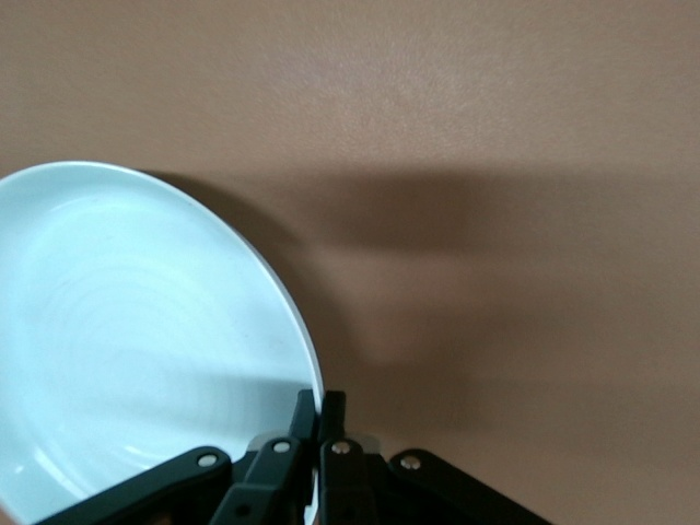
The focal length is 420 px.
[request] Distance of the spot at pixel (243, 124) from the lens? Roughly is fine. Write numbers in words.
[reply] sixteen centimetres
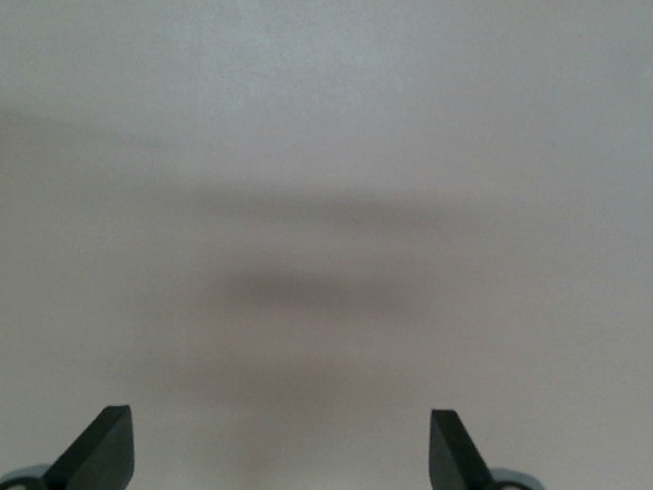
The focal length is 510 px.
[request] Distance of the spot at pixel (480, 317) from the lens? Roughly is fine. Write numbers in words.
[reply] fifty-eight centimetres
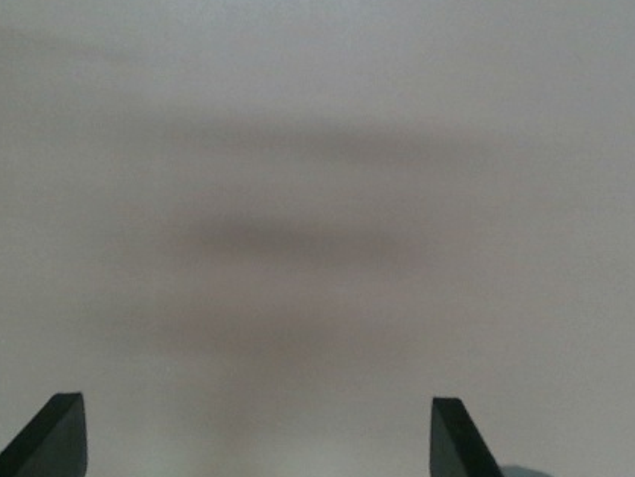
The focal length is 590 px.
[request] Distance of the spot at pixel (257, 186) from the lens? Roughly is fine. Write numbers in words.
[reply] fifty-five centimetres
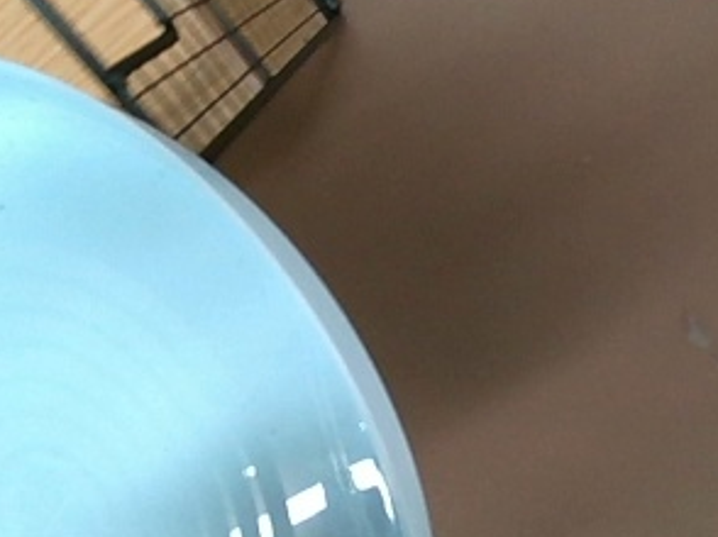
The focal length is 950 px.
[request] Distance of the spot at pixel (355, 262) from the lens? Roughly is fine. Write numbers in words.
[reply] fifty-two centimetres
